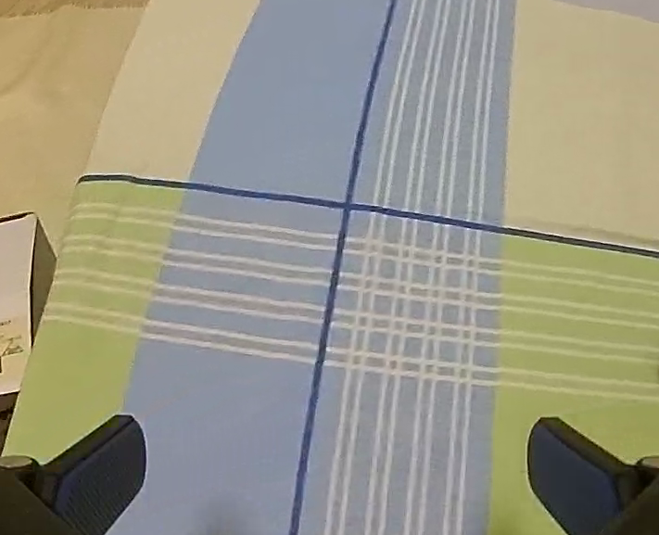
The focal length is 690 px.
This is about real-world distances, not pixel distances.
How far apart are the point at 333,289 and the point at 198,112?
118 millimetres

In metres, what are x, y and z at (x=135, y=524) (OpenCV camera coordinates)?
(-0.073, 0.097, 0.242)

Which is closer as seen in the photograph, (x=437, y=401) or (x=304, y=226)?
(x=437, y=401)

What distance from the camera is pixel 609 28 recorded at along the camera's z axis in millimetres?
380

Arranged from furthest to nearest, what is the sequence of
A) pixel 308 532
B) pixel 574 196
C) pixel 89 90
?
pixel 89 90 → pixel 574 196 → pixel 308 532

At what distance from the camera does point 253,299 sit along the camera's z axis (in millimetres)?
290

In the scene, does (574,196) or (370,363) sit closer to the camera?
(370,363)

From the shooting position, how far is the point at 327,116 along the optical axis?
33.8cm

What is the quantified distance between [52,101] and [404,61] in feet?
1.55

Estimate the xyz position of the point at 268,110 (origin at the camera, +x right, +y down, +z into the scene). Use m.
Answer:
(-0.031, -0.078, 0.339)

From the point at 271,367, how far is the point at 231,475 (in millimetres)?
47

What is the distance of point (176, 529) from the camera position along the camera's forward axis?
24.2 cm

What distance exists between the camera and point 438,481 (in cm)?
25.5

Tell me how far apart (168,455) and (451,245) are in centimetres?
15.2

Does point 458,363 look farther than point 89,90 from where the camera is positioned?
No

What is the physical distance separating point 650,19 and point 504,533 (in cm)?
32.6

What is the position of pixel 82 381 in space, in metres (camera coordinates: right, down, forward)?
(-0.101, 0.047, 0.269)

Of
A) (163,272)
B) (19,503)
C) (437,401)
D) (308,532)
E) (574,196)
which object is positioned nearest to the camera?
(19,503)

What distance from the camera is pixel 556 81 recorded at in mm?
356

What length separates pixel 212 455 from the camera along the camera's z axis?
257 mm

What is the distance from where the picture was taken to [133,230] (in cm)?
30.5

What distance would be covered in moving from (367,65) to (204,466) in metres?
0.22

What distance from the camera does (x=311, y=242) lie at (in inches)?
11.97
